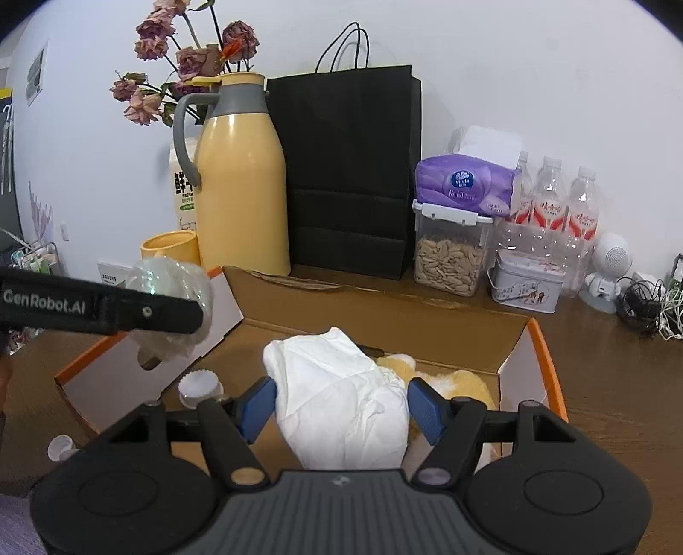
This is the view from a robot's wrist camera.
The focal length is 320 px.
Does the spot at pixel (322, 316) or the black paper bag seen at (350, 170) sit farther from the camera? the black paper bag seen at (350, 170)
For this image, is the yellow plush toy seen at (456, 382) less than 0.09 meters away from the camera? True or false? false
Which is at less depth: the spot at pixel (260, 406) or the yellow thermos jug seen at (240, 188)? the spot at pixel (260, 406)
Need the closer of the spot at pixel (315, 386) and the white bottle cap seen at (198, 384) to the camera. the spot at pixel (315, 386)
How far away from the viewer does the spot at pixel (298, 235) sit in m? 0.521 meters
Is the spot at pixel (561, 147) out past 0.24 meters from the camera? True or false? true
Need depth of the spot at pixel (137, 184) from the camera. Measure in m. 0.761 meters
